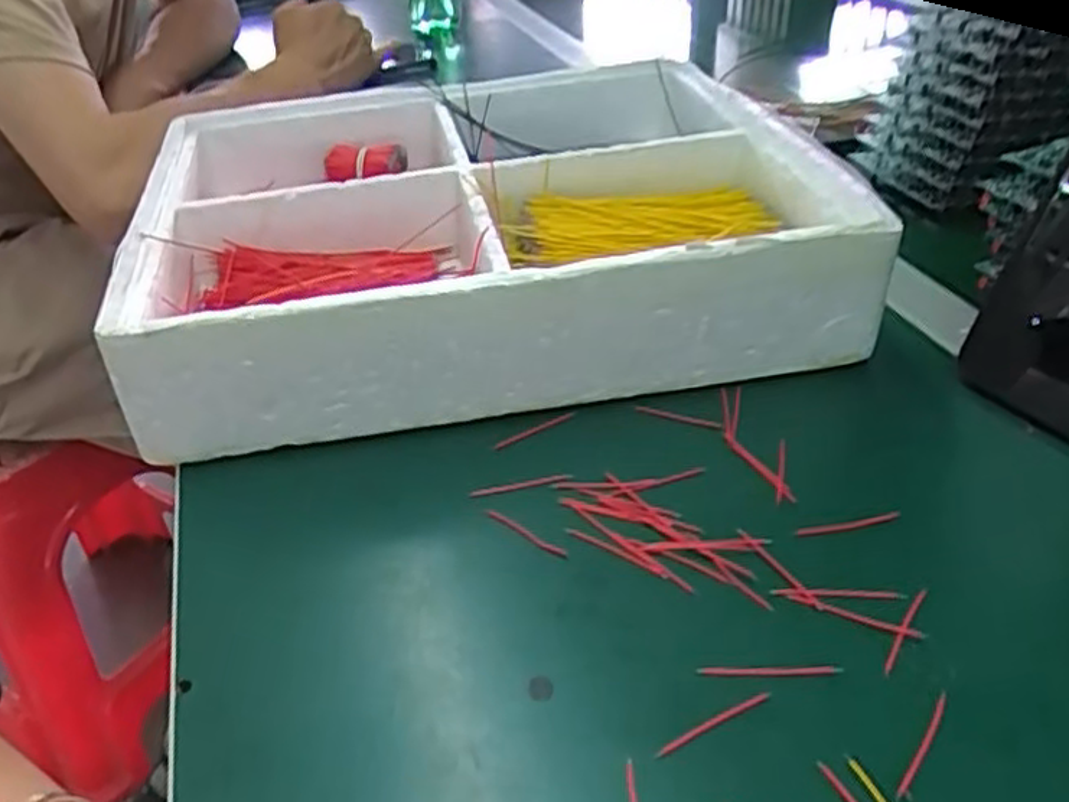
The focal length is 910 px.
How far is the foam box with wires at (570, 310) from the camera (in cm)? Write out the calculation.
Endpoints: (94, 325), (890, 208)
True size ~ 50.9 cm
Size in pixels = sqrt((890 - 94)**2 + (325 - 208)**2) = 805 px
Distance = focal length * true size / size in pixels = 910 * 50.9 / 805 = 57.5 cm
